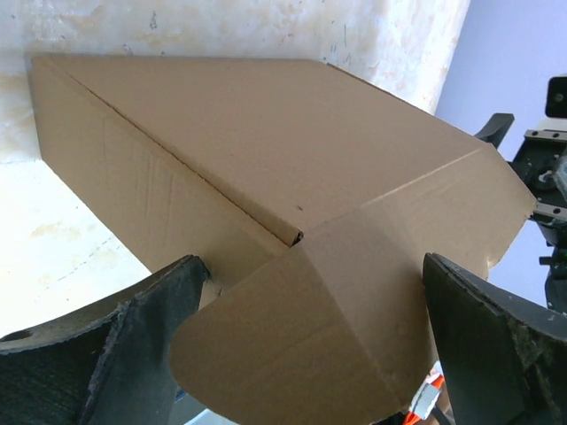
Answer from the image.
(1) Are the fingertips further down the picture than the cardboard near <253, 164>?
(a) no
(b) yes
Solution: (b) yes
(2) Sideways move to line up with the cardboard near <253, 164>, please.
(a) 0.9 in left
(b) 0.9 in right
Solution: (a) 0.9 in left
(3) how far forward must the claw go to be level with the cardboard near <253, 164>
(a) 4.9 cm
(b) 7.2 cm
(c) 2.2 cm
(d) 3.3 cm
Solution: (d) 3.3 cm
